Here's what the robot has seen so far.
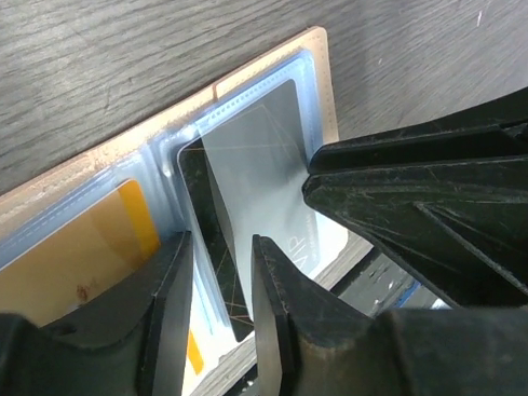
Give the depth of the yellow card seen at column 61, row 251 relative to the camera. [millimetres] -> It's 118 millimetres away.
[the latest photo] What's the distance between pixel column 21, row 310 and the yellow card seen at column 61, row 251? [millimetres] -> About 18 millimetres apart.
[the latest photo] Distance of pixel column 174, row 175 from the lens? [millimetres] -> The depth is 137 millimetres.
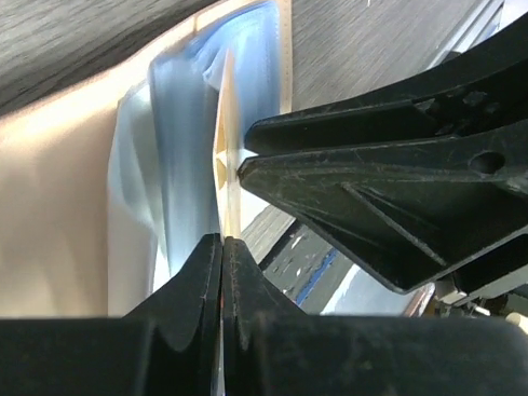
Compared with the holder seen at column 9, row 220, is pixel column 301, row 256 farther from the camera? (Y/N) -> Y
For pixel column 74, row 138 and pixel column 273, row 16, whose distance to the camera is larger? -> It's pixel column 273, row 16.
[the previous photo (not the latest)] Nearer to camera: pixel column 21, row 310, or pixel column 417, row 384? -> Pixel column 417, row 384.
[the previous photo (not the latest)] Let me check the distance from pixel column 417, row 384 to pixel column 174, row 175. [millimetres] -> Estimated: 113 millimetres.
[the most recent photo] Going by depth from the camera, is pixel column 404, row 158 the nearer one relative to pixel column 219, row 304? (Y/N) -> N
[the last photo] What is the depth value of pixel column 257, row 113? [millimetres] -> I'd say 193 millimetres.
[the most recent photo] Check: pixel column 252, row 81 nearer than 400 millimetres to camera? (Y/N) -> Y
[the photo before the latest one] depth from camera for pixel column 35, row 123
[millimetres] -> About 104 millimetres from the camera.
